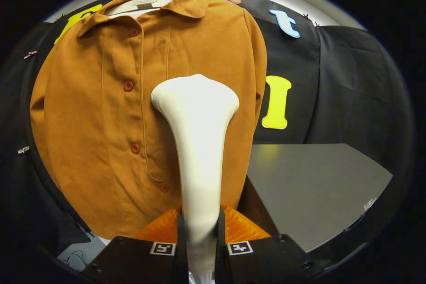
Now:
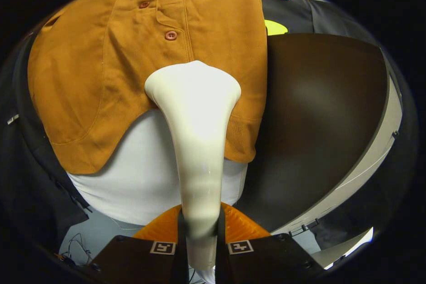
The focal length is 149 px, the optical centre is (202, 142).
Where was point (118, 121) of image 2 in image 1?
[136, 227]
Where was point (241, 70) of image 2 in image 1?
hidden
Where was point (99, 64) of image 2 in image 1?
[116, 196]
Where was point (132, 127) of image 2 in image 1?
hidden
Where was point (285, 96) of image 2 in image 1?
hidden
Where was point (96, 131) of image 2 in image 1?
[121, 227]
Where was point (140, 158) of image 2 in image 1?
hidden
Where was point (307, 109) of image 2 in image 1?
hidden
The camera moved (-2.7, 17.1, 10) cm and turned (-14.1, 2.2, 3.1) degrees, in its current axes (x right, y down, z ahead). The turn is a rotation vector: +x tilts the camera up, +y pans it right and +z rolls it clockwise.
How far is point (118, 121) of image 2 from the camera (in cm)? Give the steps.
Match in image 1: (136, 227)
Lens distortion: too large to triangulate
Depth ~ 16.7 cm
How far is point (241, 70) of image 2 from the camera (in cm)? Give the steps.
Match in image 1: hidden, so can't triangulate
Depth ~ 15.3 cm
